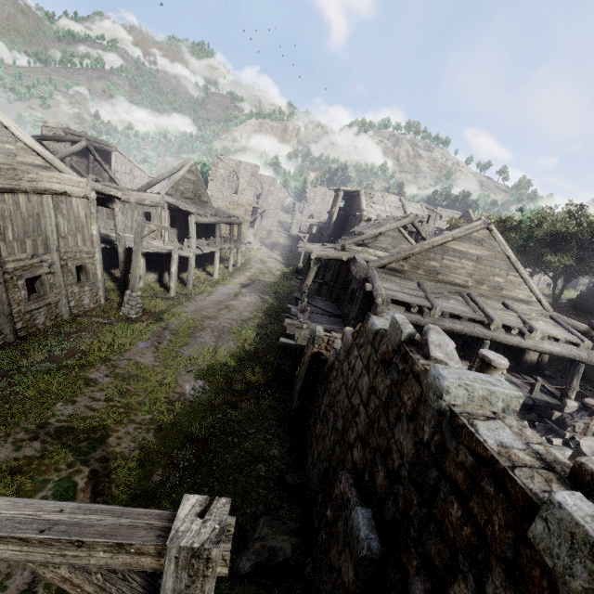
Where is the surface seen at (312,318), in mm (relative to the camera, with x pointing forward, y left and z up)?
(14555, -750, -1069)

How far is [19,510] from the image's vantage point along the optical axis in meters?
1.59

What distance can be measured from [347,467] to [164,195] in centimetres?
2063

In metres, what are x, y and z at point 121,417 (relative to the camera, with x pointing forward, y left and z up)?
(8.20, 4.85, -3.32)

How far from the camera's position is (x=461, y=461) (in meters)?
2.43

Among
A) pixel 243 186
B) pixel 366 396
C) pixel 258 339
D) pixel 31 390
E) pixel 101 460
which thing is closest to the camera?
pixel 366 396

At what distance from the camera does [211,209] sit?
80.2 feet

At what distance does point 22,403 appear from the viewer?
796 centimetres

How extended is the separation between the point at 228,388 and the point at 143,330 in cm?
505

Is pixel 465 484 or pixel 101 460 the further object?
pixel 101 460

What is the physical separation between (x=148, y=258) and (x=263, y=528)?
19.3 m

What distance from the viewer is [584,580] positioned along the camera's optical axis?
1403 mm

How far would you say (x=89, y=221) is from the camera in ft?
44.6

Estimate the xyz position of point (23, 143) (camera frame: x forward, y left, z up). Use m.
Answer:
(12.70, 11.69, 6.57)

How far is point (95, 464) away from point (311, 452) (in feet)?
16.3

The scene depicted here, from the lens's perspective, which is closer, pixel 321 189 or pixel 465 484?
pixel 465 484

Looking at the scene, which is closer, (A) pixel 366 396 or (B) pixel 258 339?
(A) pixel 366 396

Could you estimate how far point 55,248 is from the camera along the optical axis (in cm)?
1184

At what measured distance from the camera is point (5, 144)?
42.0 feet

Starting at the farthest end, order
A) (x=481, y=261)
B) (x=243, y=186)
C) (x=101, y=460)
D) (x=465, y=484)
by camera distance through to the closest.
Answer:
1. (x=243, y=186)
2. (x=481, y=261)
3. (x=101, y=460)
4. (x=465, y=484)

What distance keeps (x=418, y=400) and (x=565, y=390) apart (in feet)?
43.8

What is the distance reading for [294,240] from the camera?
59.3 m

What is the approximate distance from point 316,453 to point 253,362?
21.6 feet
